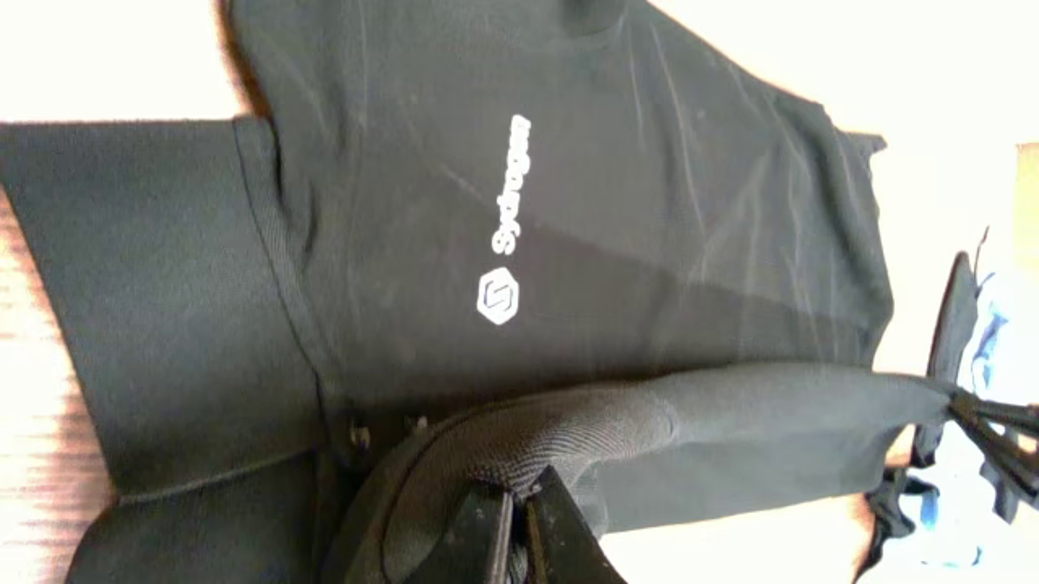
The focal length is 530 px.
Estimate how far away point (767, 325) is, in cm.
38.8
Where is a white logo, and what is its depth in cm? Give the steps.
Position in the image: (499, 286)
Edges: (498, 268), (498, 323)
Size in pixels = 323 - 268 = 55 px
True size ≈ 2.6 cm
Distance = focal length · true size / size in pixels = 530 · 2.6 / 55 = 25.1 cm
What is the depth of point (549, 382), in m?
0.27
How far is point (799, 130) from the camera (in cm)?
40.6
